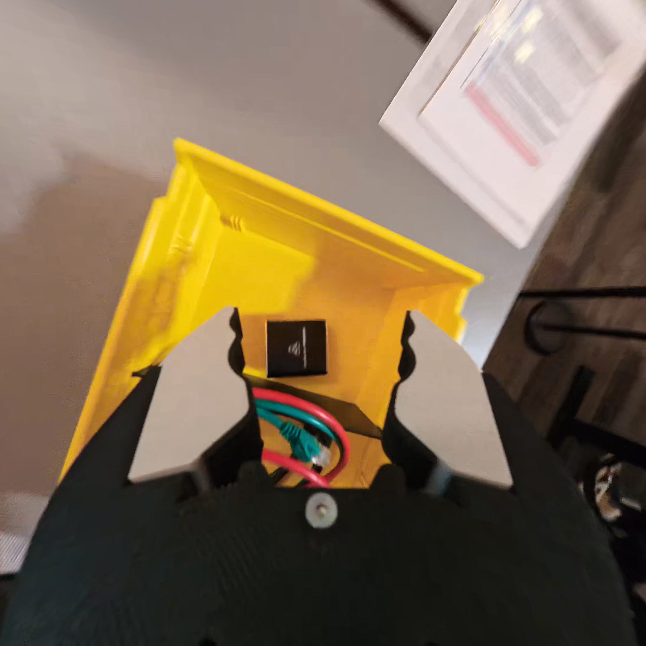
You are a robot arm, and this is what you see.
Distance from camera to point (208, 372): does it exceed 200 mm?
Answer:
no
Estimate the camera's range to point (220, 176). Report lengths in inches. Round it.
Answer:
7 in or so.
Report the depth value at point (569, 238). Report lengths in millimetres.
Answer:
Around 1202 mm.
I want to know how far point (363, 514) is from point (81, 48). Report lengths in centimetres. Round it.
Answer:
roughly 36 cm
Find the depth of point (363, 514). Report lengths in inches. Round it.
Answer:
Depth: 2 in.
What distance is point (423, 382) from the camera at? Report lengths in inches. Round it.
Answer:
I'd say 3 in.
